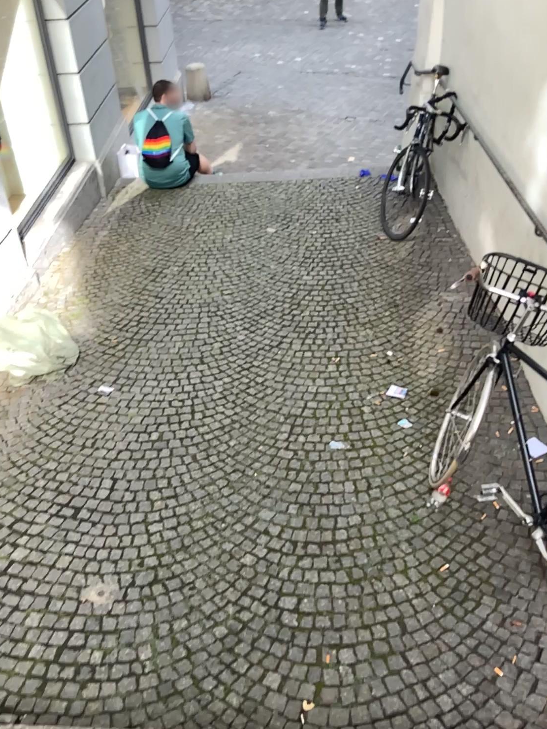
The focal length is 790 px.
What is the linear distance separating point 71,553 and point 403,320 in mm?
2452

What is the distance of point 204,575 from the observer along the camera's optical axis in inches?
123

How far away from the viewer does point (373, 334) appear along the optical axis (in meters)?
4.63

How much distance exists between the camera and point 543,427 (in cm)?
357

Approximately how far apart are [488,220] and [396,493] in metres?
1.95

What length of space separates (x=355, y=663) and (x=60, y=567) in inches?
49.4

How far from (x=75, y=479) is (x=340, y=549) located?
4.24 feet

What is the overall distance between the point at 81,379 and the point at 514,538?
2.42 m

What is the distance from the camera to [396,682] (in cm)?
265

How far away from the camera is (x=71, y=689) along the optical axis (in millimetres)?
2699

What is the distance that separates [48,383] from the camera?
430 cm

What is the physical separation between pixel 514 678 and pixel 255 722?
88cm

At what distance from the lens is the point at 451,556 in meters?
3.11

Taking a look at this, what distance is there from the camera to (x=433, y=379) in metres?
4.20

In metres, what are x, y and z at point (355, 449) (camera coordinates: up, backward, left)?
(-0.41, -3.74, -0.39)

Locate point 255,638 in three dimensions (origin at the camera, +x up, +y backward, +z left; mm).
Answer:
(-995, -2849, 64)

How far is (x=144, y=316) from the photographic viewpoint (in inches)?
193

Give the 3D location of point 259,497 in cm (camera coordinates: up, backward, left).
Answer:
(-59, -350, 6)
